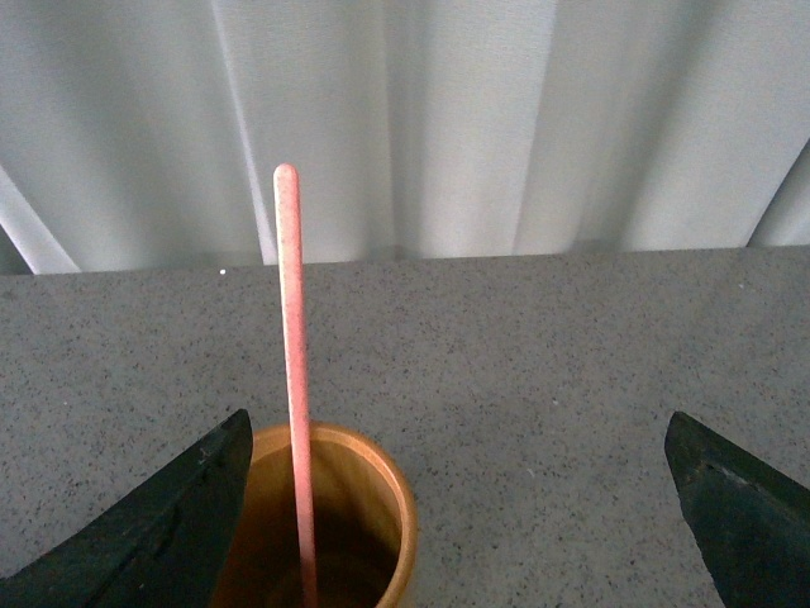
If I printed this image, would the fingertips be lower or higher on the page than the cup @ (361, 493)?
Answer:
higher
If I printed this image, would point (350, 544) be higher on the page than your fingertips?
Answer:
no
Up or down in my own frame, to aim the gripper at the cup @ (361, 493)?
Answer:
down
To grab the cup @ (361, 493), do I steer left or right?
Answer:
left
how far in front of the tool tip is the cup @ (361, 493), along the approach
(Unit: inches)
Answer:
2.3
